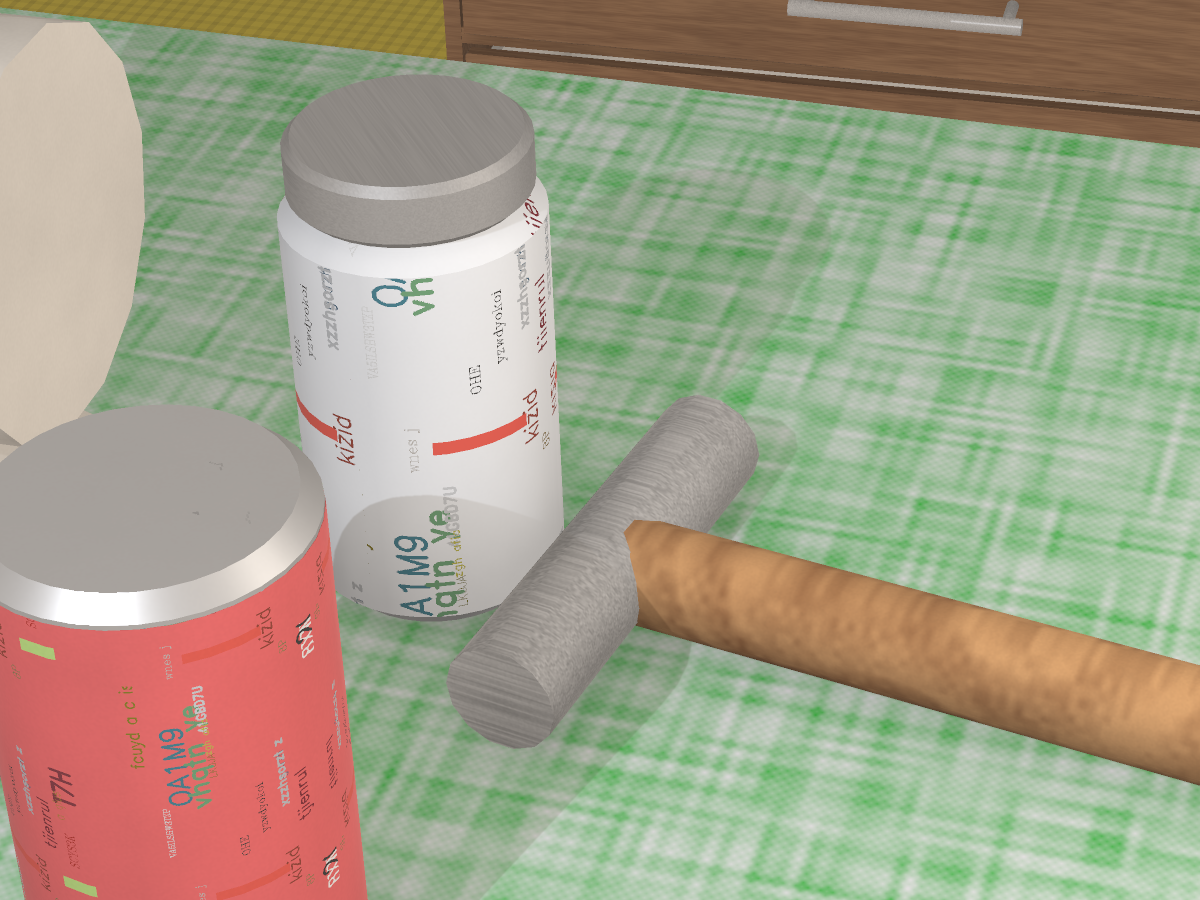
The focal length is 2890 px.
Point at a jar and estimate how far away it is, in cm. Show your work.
Pixel: (423, 340)
Endpoints: (405, 75), (434, 620)
Size in pixels = sqrt((434 - 405)^2 + (620 - 75)^2) = 546 px
Physical size: about 12.6 cm
Distance = focal length * physical size / size in pixels = 2890 * 12.6 / 546 = 66.7 cm
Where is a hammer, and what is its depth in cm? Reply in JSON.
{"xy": [795, 620], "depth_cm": 64.6}
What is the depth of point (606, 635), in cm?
65.0
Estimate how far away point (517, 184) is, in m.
0.627
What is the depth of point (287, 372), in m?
0.773
